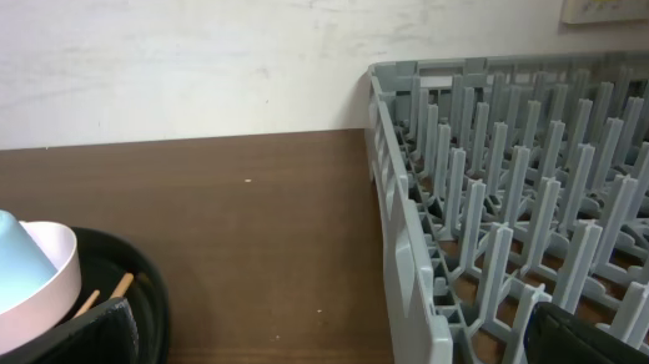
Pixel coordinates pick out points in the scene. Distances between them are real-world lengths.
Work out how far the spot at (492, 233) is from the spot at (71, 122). 0.642 metres
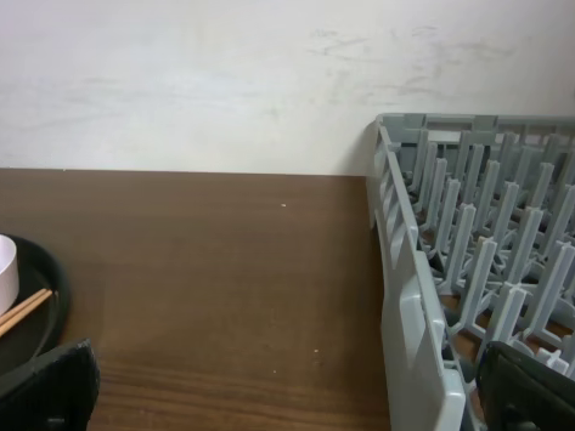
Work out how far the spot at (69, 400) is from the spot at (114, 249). 0.402 metres
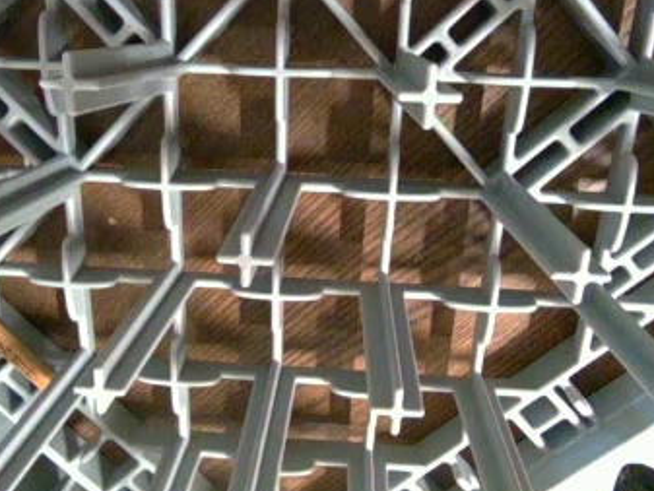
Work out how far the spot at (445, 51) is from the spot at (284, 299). 0.100 metres
